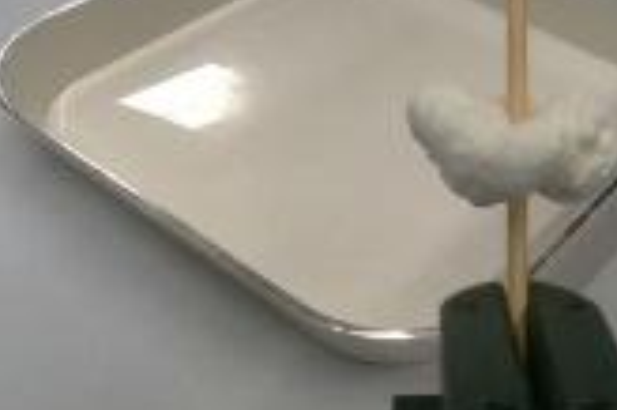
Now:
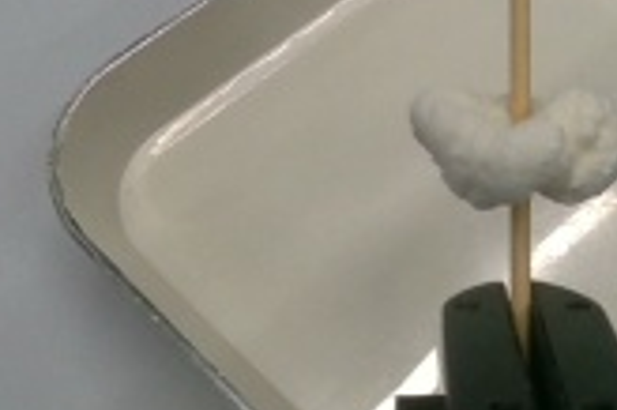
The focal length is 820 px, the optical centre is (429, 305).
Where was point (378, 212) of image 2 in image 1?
[255, 123]
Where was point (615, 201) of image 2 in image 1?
hidden
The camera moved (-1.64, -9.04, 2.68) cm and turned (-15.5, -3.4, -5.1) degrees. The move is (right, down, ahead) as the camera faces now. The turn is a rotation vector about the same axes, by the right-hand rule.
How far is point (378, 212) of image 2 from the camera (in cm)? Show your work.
Match in image 1: (255, 123)
Lens distortion: small
Without the rotation = (255, 123) rotated by (15.5, 3.4, 5.1) degrees = (319, -142)
Disparity in y = -142 - 212 = -354 px
Pixels from centre = -142 - 305 = -447 px
Depth = (focal length * move down - pixels from centre * move ahead) / disparity = (820 * (-9.04) - (-447) * 2.68) / (-354) = (-7412.8 - (-1197.96)) / (-354) = -6214.84 / (-354) = 17.6 cm
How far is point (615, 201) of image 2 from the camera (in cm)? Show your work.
Match in image 1: hidden, so can't triangulate
Depth by eye ≈ 17.9 cm
